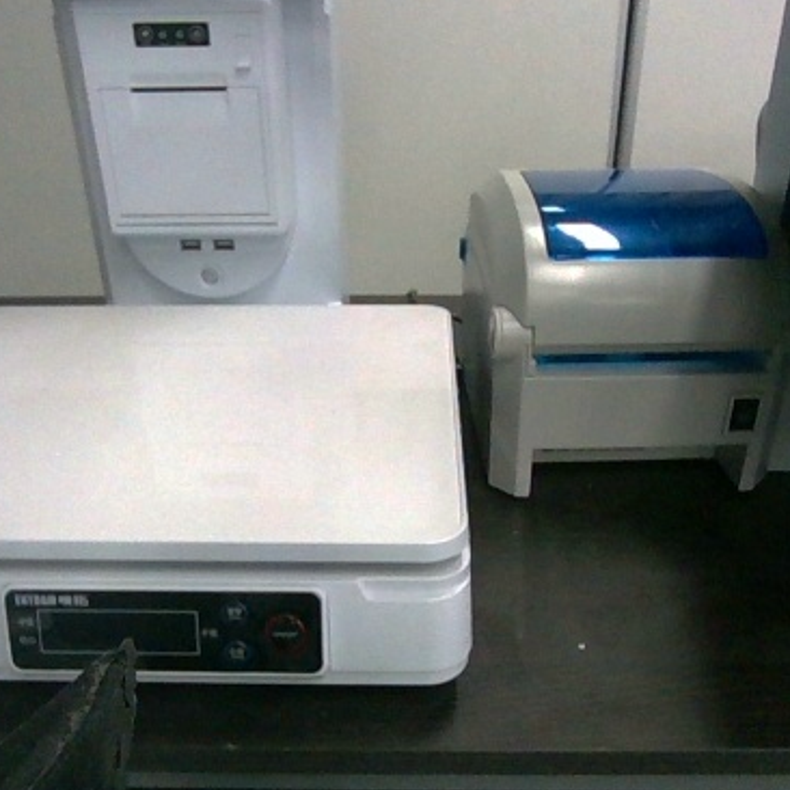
What lateral offset separates the blue-topped printer @ (627, 309) from the gripper's fingertips? (in inches) Answer: Right 4.3 inches.
What is the forward (approach-axis) distance from the jaw tips to the blue-topped printer @ (627, 309)? (in inches) Answer: 15.1 inches.
